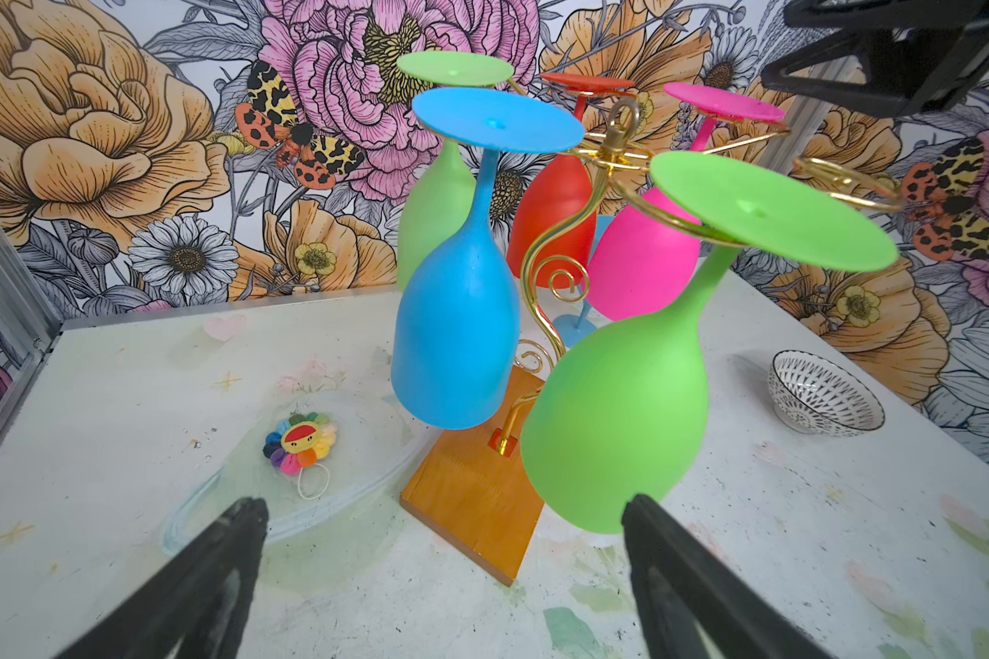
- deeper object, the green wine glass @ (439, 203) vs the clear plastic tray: The clear plastic tray
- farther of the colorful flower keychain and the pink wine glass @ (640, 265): The colorful flower keychain
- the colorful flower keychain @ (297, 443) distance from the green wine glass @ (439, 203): 273 mm
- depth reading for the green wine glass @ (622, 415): 175 mm
